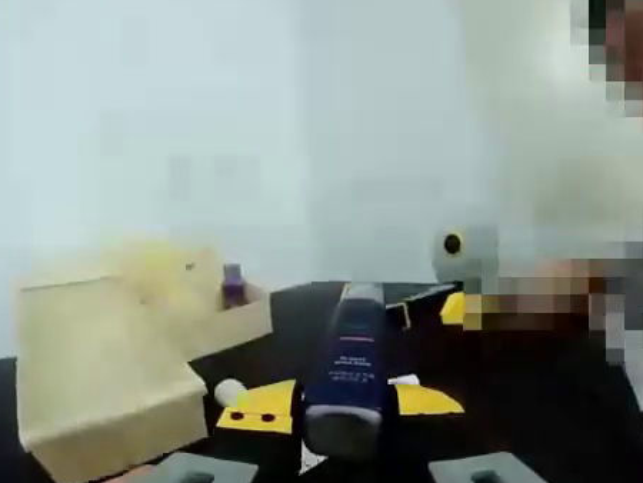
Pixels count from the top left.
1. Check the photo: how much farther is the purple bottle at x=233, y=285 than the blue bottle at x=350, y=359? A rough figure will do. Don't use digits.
Thirty-two centimetres.
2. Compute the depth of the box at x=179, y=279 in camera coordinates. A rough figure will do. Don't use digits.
Forty-five centimetres.
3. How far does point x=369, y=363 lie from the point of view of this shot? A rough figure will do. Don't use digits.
Eleven centimetres.
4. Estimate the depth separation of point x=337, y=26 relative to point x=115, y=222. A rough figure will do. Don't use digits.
Twenty-eight centimetres.
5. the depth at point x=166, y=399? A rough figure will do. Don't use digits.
Fourteen centimetres.
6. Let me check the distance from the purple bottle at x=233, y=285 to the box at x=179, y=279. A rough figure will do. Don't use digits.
Ten centimetres.
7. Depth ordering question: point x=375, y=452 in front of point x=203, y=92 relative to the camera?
Yes.
